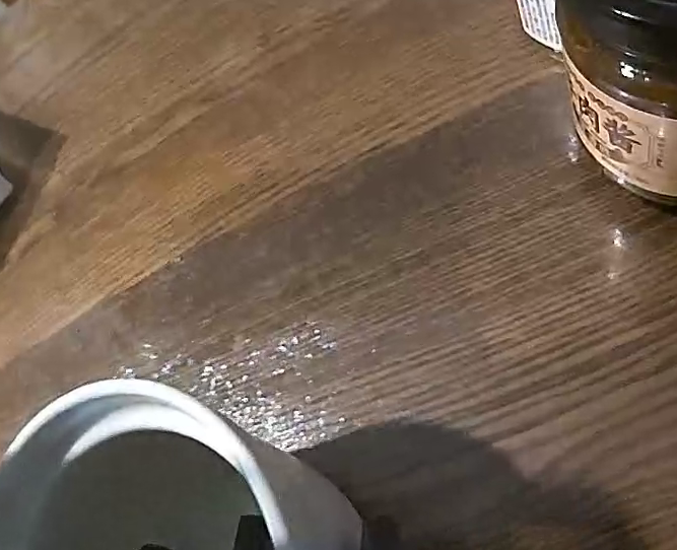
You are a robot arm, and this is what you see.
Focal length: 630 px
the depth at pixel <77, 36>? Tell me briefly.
Depth: 334 mm.
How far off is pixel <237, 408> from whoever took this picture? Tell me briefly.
It's 180 mm away.
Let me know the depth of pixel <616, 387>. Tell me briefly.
Pixel <616, 387> sits about 142 mm away.
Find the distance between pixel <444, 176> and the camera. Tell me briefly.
It's roughly 189 mm from the lens.
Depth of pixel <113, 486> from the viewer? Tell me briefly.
The depth is 133 mm.
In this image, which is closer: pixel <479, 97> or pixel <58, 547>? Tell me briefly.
Pixel <58, 547>, I think.
